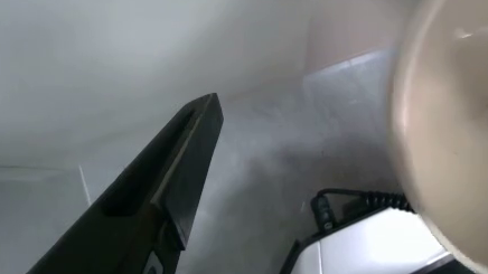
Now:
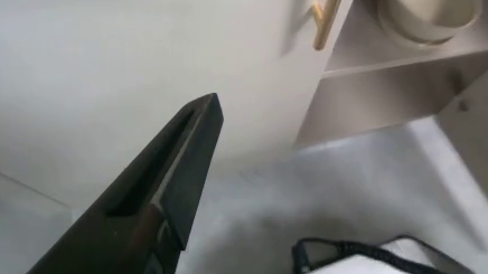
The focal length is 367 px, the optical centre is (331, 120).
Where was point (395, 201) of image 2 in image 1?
hidden
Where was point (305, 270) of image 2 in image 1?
[328, 227]
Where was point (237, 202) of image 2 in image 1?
[251, 142]
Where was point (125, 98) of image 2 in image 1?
[1, 59]
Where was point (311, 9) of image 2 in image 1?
out of view
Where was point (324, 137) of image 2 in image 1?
[343, 56]
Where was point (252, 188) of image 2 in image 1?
[266, 123]
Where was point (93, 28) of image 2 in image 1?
out of view
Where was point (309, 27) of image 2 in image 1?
out of view
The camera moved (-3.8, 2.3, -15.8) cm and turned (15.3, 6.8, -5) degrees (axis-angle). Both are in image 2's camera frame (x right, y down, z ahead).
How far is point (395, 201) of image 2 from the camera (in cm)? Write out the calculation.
Same point in image 1: hidden, so can't triangulate
Estimated depth: about 90.3 cm
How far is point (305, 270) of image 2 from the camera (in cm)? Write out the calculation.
Same point in image 1: (328, 227)
Lens distortion: small
Without the rotation = (328, 227) rotated by (-15.3, -6.8, 5) degrees = (265, 344)
Parallax in y = 344 - 270 = 74 px
Pixels from centre = 344 - 120 = 224 px
Depth = (focal length * move down - pixels from centre * move ahead) / parallax = (367 * 2.3 - 224 * (-15.8)) / 74 = (844.1 - (-3539.2)) / 74 = 4383.3 / 74 = 59.2 cm
